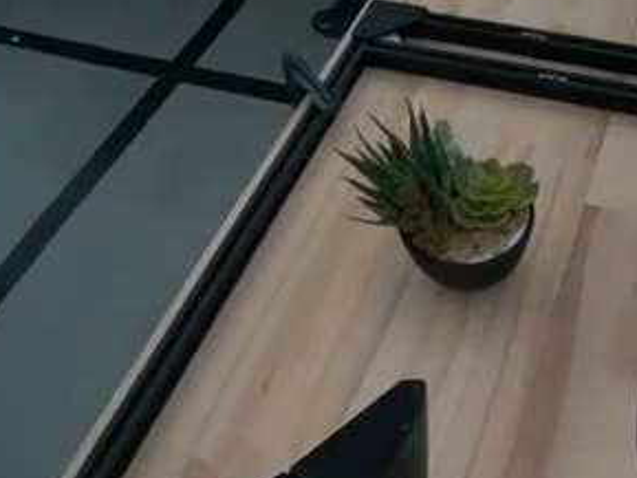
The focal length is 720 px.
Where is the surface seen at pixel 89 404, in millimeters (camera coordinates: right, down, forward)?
(-466, 347, 1586)

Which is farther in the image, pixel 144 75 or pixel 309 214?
pixel 144 75

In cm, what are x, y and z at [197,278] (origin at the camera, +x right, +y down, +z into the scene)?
(-9.2, 3.2, 59.4)

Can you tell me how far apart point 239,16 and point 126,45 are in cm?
34.7

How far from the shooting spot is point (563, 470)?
0.443m

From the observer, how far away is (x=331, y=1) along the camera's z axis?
235.1 cm

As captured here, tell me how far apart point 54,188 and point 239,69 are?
0.605m

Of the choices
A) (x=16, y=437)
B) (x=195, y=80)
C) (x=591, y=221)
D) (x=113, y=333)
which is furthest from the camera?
(x=195, y=80)

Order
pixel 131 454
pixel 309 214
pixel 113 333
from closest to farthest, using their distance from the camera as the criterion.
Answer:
1. pixel 131 454
2. pixel 309 214
3. pixel 113 333

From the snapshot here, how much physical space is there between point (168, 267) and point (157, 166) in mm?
352

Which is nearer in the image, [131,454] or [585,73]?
[131,454]

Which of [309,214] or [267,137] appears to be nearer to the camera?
[309,214]

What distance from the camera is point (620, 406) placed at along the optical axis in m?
0.460

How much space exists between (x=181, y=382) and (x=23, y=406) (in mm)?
1205

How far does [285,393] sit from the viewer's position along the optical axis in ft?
1.728

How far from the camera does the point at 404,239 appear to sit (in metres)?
0.522

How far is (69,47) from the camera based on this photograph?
7.930ft

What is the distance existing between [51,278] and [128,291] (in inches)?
7.92

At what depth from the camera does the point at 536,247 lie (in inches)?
21.96

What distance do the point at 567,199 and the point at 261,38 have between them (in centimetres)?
183.5

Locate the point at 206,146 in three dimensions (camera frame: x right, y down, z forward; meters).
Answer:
(-0.285, -0.242, 2.026)

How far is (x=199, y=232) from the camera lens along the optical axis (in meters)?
1.830

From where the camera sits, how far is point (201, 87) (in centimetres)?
218.9
